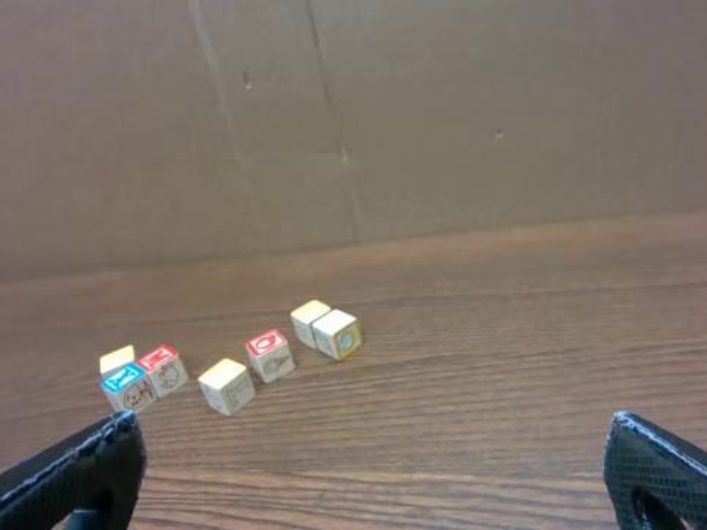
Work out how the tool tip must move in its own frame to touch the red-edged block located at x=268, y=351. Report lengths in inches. 4in left / 7in down / 11in forward.
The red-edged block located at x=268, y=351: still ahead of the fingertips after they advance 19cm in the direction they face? Yes
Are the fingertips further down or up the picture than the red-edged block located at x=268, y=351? Down.
